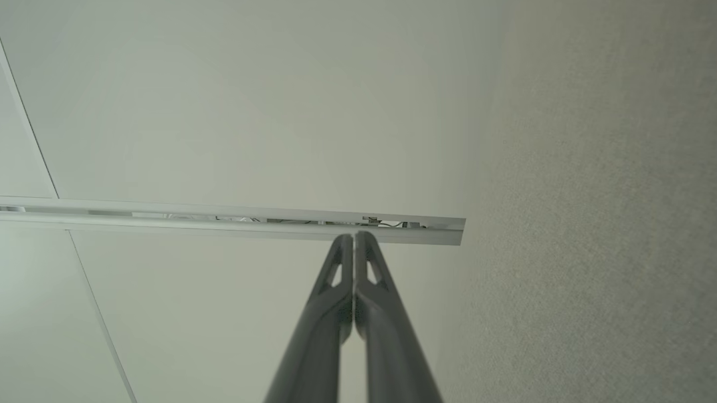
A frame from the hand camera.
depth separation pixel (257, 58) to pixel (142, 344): 25cm
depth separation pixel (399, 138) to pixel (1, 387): 19cm
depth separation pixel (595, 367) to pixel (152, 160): 54cm
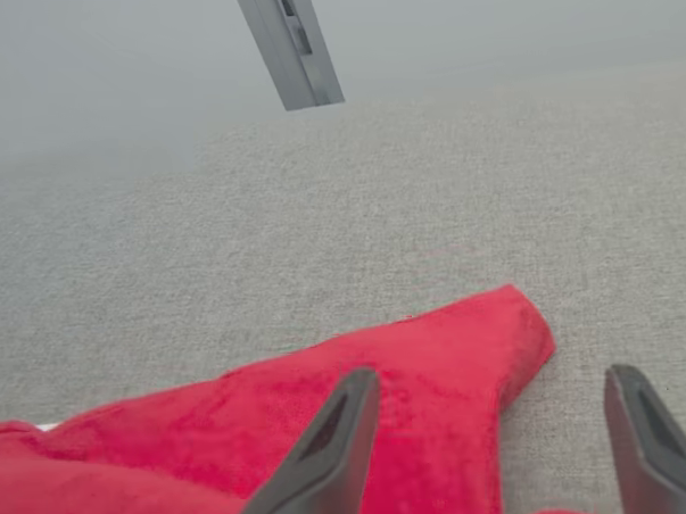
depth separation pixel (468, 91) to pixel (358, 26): 30cm
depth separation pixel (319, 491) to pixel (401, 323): 10cm
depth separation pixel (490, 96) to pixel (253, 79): 37cm
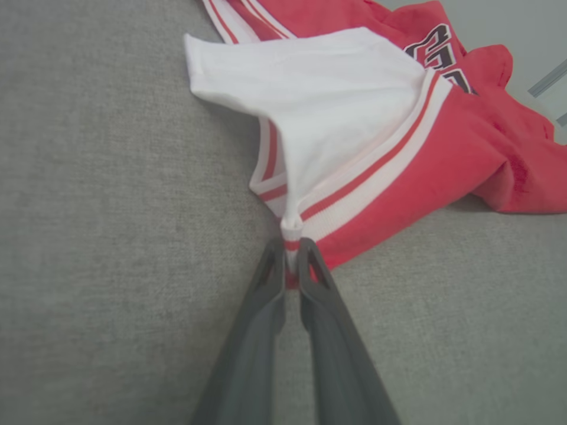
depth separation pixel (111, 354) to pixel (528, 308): 9cm
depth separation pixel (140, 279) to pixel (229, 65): 5cm
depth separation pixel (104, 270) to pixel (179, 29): 7cm
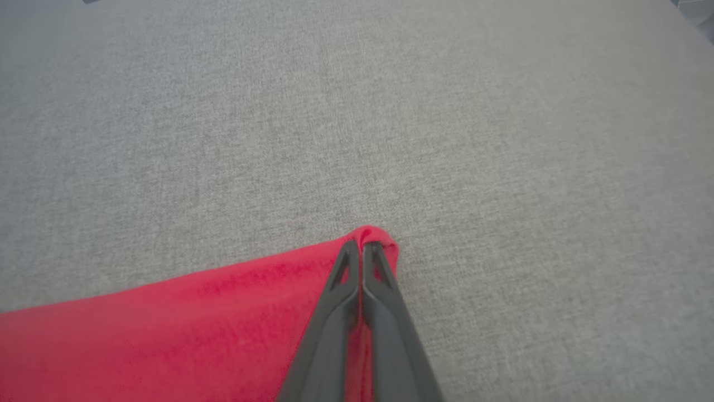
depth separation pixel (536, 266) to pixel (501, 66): 3cm
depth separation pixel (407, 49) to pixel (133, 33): 3cm
